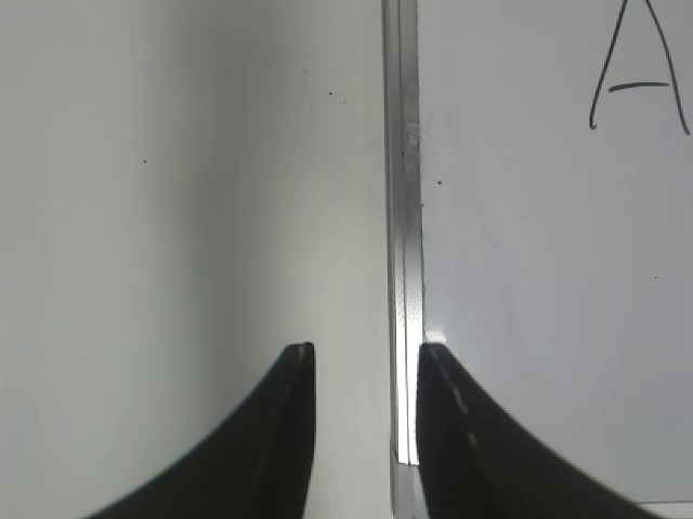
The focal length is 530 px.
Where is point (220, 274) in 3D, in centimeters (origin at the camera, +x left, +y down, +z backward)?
(7.4, 1.9, -31.3)

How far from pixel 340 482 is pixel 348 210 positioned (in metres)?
0.161

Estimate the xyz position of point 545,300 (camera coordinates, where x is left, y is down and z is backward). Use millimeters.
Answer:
(-115, 34, -309)

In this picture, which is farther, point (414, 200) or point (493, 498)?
point (414, 200)

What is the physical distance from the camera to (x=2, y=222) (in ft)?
1.021

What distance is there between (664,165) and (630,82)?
0.168ft

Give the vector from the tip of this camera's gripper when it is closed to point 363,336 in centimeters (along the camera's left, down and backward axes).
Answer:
(-0.7, 2.1, -19.4)

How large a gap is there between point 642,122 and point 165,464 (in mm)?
340

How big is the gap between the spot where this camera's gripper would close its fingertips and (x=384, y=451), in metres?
0.216

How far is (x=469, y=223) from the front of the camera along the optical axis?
0.308 metres

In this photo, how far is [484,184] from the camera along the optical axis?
30.8cm

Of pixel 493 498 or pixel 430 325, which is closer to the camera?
pixel 493 498

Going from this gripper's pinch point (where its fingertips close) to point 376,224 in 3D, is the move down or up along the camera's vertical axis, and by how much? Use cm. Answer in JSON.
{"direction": "up", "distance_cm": 4.6}

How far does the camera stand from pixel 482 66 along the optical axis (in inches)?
12.05

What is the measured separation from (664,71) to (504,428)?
0.981 feet

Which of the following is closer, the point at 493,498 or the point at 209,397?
the point at 493,498

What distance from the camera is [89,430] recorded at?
31.5cm

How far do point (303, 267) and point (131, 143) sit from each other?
0.123 meters

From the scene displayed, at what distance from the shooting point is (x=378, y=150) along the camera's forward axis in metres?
0.311

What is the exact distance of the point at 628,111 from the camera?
1.006 ft

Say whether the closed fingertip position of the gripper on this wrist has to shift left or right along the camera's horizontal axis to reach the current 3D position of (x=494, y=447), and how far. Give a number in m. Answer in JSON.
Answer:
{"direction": "right", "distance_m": 0.019}

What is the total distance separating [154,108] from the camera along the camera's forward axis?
0.311 m

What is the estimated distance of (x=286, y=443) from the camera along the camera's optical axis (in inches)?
3.51

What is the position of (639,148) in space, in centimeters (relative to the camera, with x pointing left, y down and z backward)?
(-16.7, -5.3, -30.7)

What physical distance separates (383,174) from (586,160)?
0.116 m
